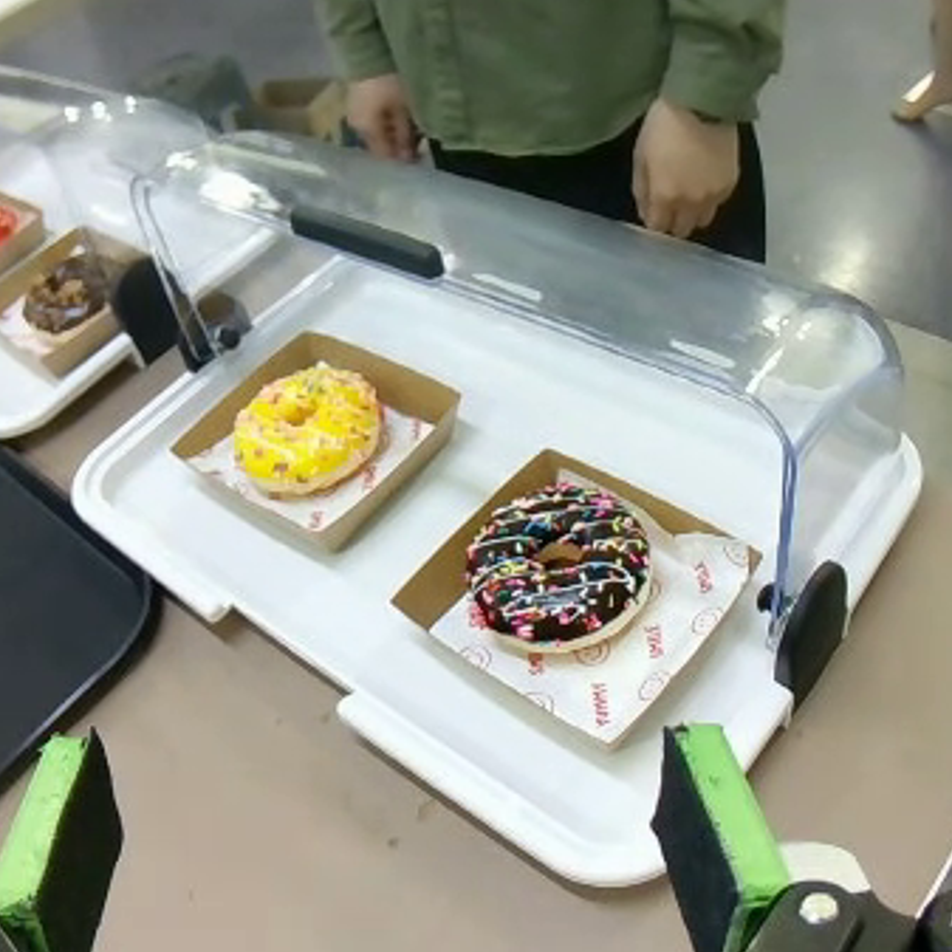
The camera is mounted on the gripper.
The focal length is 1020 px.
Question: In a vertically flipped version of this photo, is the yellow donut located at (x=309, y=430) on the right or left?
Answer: left

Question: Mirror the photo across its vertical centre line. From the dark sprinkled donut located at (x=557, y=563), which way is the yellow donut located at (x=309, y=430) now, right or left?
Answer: right

